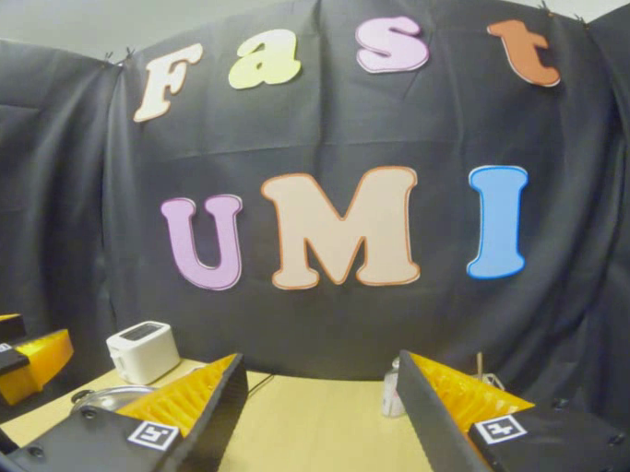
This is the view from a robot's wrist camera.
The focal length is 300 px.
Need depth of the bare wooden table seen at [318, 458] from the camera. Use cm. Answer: 44.2cm
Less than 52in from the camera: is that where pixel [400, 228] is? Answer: yes
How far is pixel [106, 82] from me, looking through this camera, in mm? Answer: 800mm
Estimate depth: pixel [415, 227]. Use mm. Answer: 654mm
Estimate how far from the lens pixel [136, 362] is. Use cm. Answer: 66.0cm
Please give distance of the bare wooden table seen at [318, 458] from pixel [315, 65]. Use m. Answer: 1.033m
